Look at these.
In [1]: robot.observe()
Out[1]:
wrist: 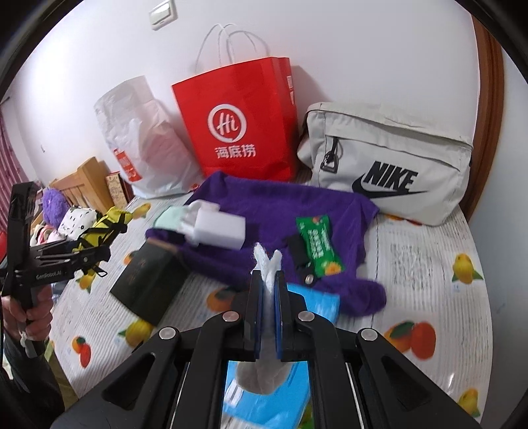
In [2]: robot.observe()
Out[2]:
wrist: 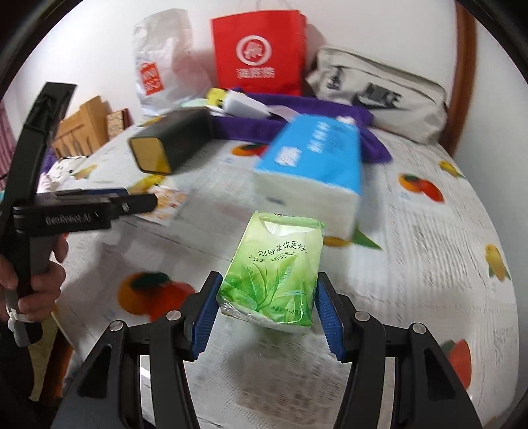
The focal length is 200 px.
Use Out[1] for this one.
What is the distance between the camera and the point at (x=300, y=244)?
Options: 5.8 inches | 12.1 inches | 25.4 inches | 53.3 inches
12.1 inches
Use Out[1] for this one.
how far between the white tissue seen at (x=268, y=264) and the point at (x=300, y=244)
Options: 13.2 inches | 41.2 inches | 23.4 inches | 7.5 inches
7.5 inches
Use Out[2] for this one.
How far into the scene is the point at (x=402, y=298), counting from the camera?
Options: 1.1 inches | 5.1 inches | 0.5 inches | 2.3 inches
5.1 inches
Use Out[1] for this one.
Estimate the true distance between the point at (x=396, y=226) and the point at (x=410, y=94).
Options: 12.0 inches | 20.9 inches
12.0 inches
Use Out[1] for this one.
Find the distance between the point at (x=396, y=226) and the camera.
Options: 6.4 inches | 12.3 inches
12.3 inches
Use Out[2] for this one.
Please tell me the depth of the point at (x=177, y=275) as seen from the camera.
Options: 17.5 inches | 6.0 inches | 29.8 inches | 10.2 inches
6.0 inches
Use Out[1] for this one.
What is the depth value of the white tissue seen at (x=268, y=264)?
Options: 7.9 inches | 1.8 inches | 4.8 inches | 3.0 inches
4.8 inches
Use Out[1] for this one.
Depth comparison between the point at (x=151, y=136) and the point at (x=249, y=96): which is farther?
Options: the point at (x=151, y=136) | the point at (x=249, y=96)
the point at (x=151, y=136)
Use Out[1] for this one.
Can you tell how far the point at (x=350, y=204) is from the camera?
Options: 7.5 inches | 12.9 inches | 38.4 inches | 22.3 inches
12.9 inches
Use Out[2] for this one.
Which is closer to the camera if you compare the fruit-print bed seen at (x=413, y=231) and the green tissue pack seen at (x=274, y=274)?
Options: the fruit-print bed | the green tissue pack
the green tissue pack
